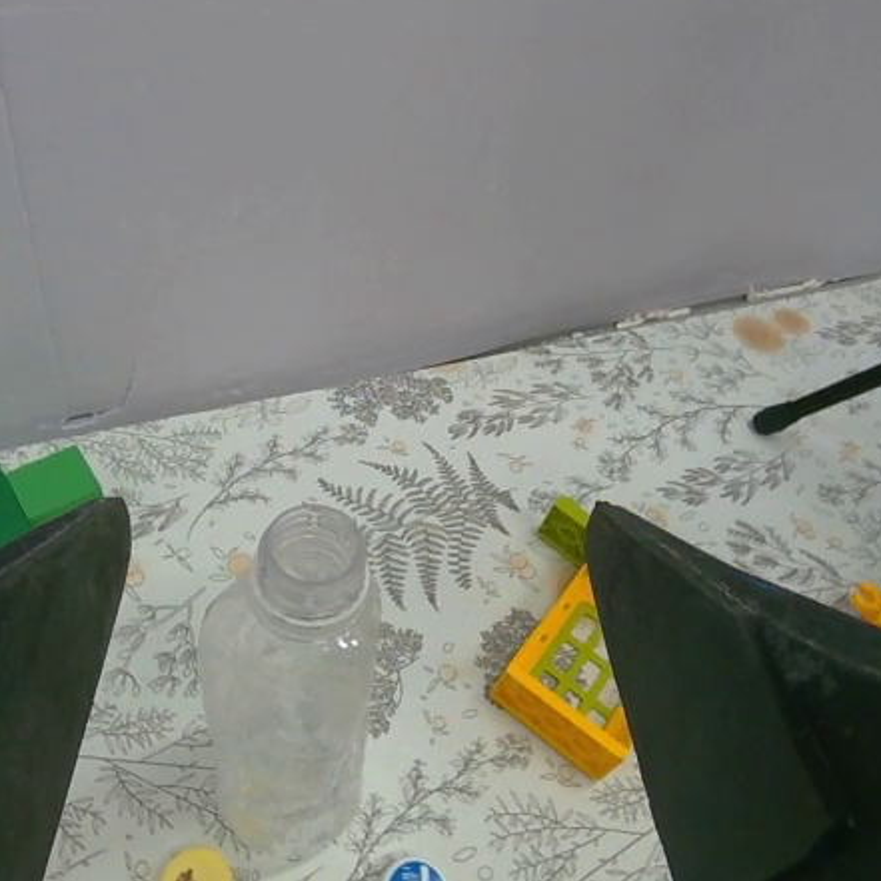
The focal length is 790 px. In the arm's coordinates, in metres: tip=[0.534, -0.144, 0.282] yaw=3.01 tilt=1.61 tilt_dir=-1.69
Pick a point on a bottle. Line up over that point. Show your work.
Bottle: at (290, 634)
Where the gripper would land: (302, 748)
Error right in the image ≈ -0.009 m
Error up in the image ≈ 0.011 m
Image right, in the arm's axes = (cos(yaw), sin(yaw)) = (cos(3.01), sin(3.01)) = (-0.991, 0.131)
Image up, in the arm's axes = (-sin(yaw), cos(yaw)) = (-0.131, -0.991)
Move = error right * image right + error up * image up = -0.009 * (-0.991, 0.131) + 0.011 * (-0.131, -0.991) = (0.007, -0.012) m
Target = tip + move = (0.534, -0.144) + (0.007, -0.012) = (0.541, -0.156) m
Distance to move = sqrt(0.007^2 + (-0.012)^2) = 0.014 m
Lined up before the move (within 0.02 m)? 0.014 < 0.02, so yes
